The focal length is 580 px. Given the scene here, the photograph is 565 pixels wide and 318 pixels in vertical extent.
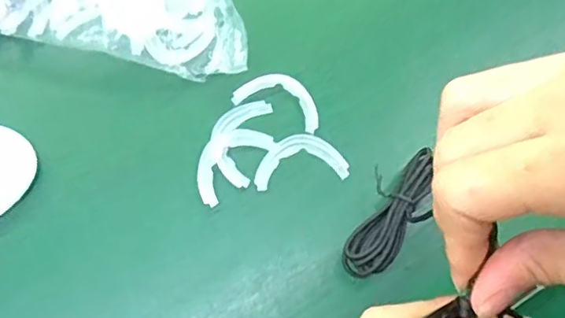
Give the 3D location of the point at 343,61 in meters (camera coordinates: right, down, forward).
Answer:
(0.045, -0.072, 0.429)

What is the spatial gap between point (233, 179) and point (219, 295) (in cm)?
7.7

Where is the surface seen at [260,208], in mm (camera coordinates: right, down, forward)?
(-15, 33, 394)

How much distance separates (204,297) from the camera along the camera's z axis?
37.4 centimetres

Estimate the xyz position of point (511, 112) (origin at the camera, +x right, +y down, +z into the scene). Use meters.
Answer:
(0.071, -0.014, 0.182)

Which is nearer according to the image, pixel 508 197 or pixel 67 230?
pixel 508 197

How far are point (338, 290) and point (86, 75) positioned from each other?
23.9 cm

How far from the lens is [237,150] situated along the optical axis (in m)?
0.404

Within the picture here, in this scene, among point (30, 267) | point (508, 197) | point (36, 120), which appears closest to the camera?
point (508, 197)

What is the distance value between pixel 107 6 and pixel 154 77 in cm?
6.4

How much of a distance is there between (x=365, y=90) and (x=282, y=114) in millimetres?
64

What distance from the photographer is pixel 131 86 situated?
0.425 meters

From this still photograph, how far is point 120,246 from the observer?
0.383 meters

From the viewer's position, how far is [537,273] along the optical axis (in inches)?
7.54

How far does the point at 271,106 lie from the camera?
415 millimetres

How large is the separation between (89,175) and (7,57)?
12.1 cm

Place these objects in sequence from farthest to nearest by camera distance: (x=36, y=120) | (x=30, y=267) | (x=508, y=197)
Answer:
(x=36, y=120) → (x=30, y=267) → (x=508, y=197)

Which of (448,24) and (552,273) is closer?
(552,273)

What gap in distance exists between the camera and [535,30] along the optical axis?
0.440 metres

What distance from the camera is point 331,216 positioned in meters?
0.395

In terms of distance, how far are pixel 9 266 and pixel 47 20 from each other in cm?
17.9

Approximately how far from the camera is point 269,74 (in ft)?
1.390
